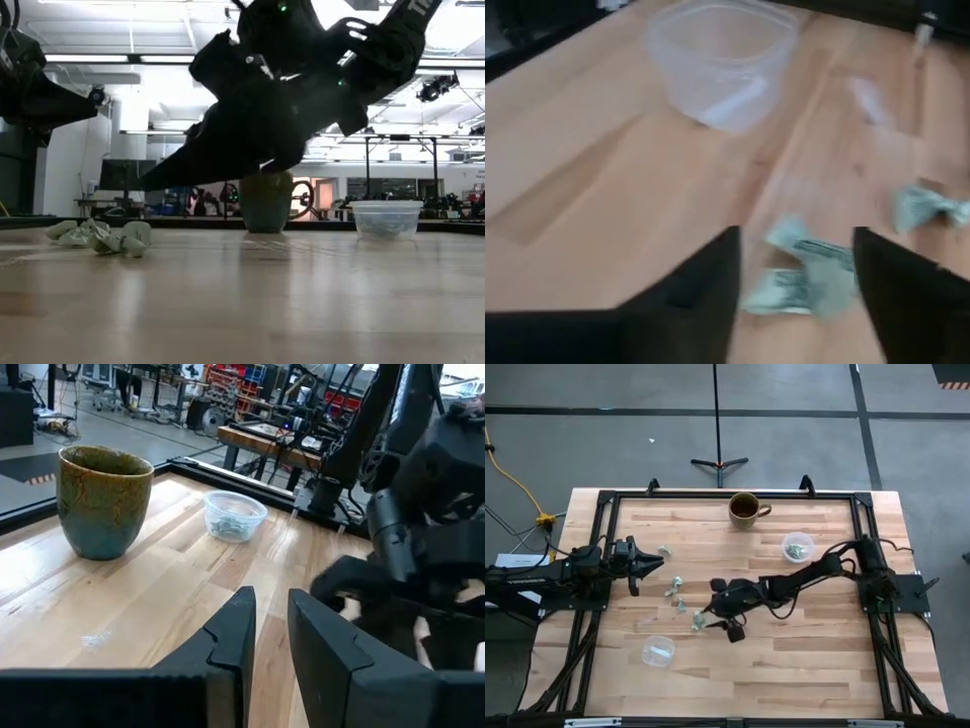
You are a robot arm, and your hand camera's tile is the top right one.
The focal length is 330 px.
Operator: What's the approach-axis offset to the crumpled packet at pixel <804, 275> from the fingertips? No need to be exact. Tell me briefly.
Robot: Roughly 0.04 m ahead of the tips.
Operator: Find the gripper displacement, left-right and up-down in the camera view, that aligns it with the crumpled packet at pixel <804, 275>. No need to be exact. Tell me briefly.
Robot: Slide 0.01 m to the right and 0.04 m down.
